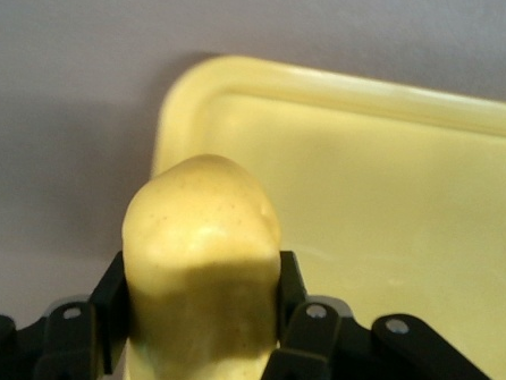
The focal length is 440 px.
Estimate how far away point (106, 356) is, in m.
0.122
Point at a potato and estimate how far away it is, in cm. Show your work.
Position in the image: (201, 230)
Edges: (126, 275), (278, 275)
Span in pixels = 278 - 126 = 152 px
Real span ≈ 4.6 cm
Distance = focal length * real span / span in pixels = 440 * 4.6 / 152 = 13.3 cm
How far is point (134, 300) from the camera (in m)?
0.131
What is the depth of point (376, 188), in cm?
26.0
